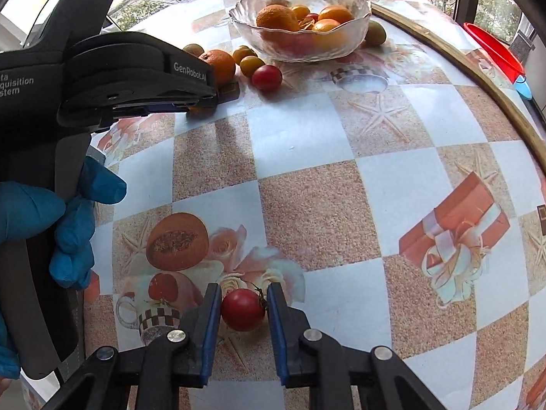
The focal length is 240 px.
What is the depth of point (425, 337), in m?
0.098
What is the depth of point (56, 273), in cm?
8.0
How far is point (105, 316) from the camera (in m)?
0.170
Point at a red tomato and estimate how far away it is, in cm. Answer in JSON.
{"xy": [243, 308], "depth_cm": 11.1}
